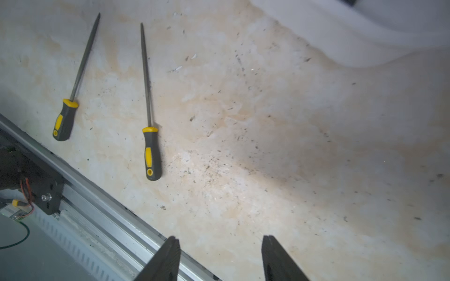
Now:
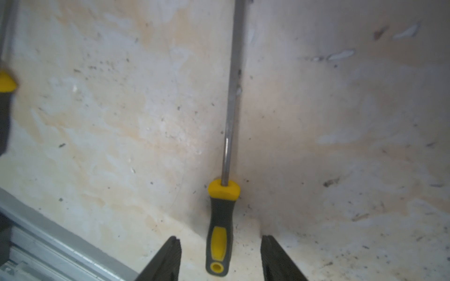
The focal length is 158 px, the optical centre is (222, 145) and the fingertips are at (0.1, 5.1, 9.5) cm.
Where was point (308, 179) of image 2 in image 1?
[183, 119]
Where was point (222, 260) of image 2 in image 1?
[151, 166]
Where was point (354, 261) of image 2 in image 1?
[218, 162]
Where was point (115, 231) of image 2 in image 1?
[110, 174]
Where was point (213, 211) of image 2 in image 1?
[145, 140]
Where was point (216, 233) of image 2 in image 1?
[147, 151]
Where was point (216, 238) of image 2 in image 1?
[147, 154]
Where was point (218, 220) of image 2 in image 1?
[147, 144]
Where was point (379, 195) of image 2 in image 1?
[212, 120]
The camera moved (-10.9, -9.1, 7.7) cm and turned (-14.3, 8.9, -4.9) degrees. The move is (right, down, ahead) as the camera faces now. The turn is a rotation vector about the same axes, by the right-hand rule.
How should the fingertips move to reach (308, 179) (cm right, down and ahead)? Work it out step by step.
Match in image 1: (183, 119)
Lens distortion: small
Corrected for the turn = (183, 119) rotated by (14.3, -8.9, 4.9) degrees = (156, 68)
Disparity in x = 156 − 308 = -152 px
Pixels from centre = 156 − 222 = -66 px
Depth = (focal length × move right − pixels from centre × move ahead) / disparity = (158 × (-10.9) − (-66) × 7.7) / (-152) = (-1722.2 − (-508.2)) / (-152) = -1214 / (-152) = 8.0 cm
Right of the camera = (x − centre x) × depth / focal length = (308 − 222) × 8.0 / 158 = 4.4 cm
Down from the camera = (y − centre y) × depth / focal length = (179 − 145) × 8.0 / 158 = 1.7 cm
Offset = (right, down, depth) − fingertips = (4.4, 1.7, 8.0) − (0.1, 5.1, 9.5) = (4.3, -3.4, -1.5) cm
Would the fingertips close on that exact spot? no
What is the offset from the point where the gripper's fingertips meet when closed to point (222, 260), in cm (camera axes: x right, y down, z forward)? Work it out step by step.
Match in image 1: (151, 166)
Lens distortion: small
Corrected for the turn = (151, 166) rotated by (14.3, -8.9, 4.9) degrees = (119, 119)
Disparity in y = 119 − 260 = -141 px
Pixels from centre = 119 − 145 = -26 px
Depth = (focal length × move down − pixels from centre × move ahead) / disparity = (158 × (-9.1) − (-26) × 7.7) / (-141) = (-1437.8 − (-200.2)) / (-141) = -1237.6 / (-141) = 8.8 cm
Right of the camera ≈ 0.0 cm
Down from the camera ≈ 6.0 cm
Offset = (right, down, depth) − fingertips = (0.0, 6.0, 8.8) − (0.1, 5.1, 9.5) = (-0.1, 0.9, -0.7) cm
Would the fingertips close on that exact spot? yes
